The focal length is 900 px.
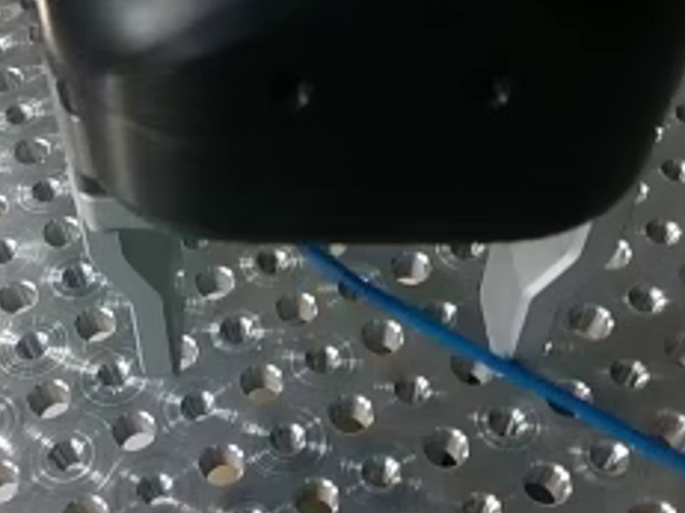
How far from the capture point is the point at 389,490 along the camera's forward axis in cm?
17.5

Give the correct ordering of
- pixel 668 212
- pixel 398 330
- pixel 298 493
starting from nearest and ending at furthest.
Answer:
pixel 298 493
pixel 398 330
pixel 668 212

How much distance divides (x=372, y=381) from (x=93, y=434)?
0.194ft

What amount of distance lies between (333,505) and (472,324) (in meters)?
0.051

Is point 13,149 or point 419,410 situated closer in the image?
point 419,410

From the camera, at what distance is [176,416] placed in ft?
0.602

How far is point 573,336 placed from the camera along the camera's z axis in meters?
0.197

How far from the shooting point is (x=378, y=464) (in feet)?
0.590

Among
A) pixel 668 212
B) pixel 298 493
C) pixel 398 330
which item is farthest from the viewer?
pixel 668 212

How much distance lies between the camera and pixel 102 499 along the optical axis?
0.565 ft

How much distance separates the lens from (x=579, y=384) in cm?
19.1

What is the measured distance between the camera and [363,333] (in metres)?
0.197

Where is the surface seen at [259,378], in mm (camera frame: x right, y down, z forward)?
(-18, 26, 190)

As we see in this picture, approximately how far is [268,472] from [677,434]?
0.270 feet

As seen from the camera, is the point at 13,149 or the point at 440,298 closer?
the point at 440,298

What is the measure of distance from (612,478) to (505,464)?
2.0cm

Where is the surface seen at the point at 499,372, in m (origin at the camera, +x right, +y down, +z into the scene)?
(0.033, 0.024, 0.191)

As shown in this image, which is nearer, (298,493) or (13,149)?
(298,493)

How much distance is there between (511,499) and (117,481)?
7.7 centimetres

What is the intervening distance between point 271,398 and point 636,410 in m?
0.074

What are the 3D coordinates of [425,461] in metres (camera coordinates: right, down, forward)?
(0.017, 0.041, 0.179)

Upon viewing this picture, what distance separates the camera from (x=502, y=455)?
0.592 ft

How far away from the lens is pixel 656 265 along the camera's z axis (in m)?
0.209
